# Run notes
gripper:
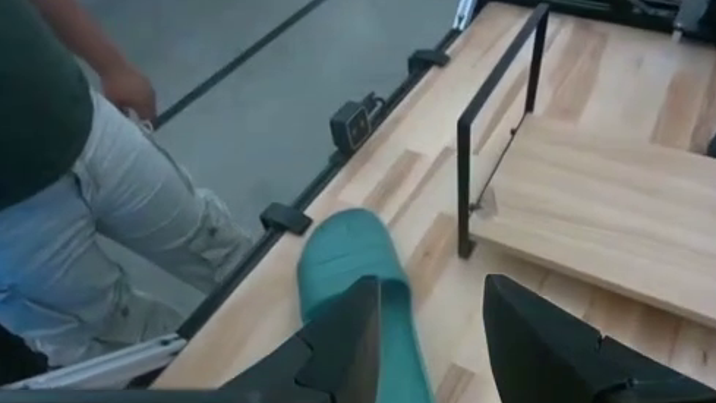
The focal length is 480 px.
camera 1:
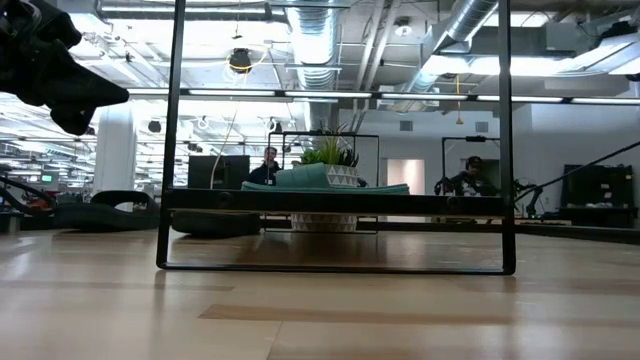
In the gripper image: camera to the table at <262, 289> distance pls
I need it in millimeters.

Somewhere near 505 millimeters.

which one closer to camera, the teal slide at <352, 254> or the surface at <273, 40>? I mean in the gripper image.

The teal slide at <352, 254>, it seems.

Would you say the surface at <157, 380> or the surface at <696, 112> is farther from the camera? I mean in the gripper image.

The surface at <696, 112> sits farther back.

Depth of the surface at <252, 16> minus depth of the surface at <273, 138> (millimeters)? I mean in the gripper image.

707 millimeters farther.

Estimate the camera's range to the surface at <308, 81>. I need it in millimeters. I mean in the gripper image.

Its depth is about 2156 millimeters.

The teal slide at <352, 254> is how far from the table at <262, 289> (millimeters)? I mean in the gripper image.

About 119 millimeters apart.

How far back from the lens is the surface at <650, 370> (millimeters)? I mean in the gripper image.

Roughly 61 millimeters from the viewpoint.

